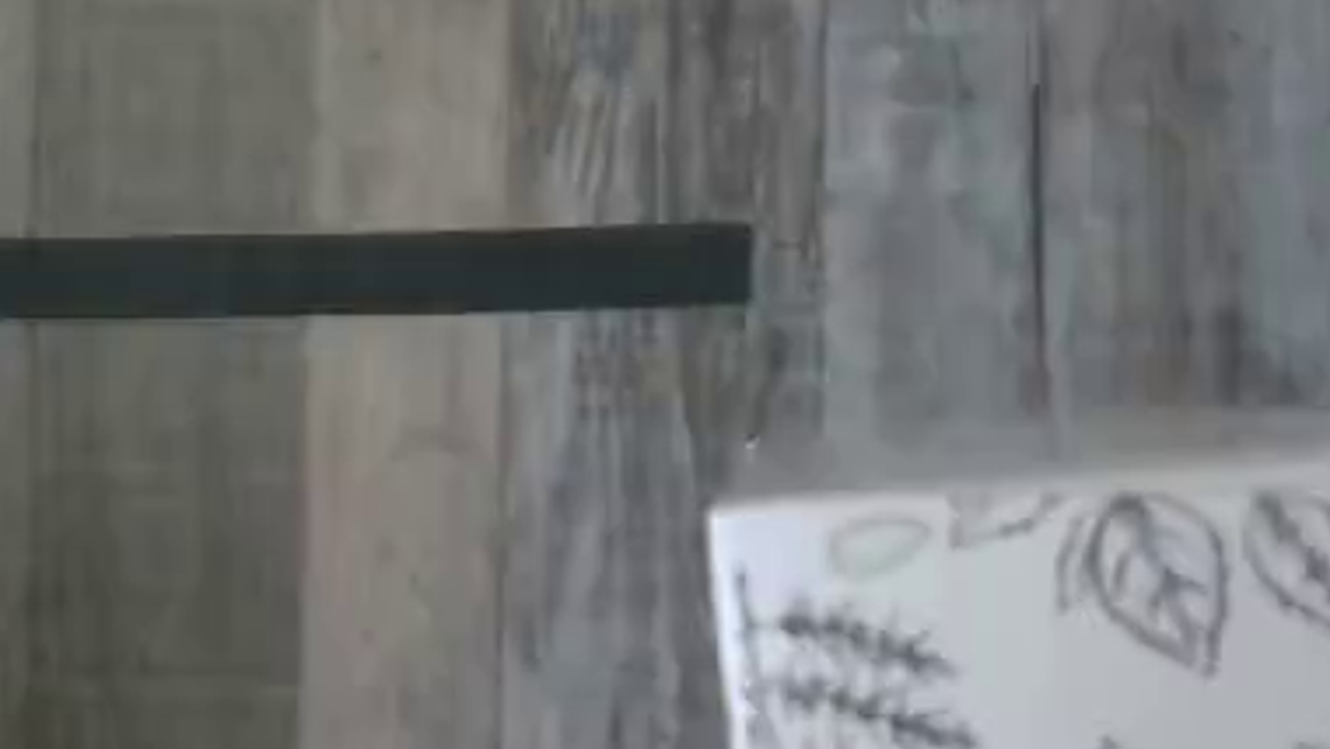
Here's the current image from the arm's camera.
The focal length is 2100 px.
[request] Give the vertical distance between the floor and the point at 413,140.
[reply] 0.0 cm
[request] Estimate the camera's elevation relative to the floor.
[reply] 46.8 cm
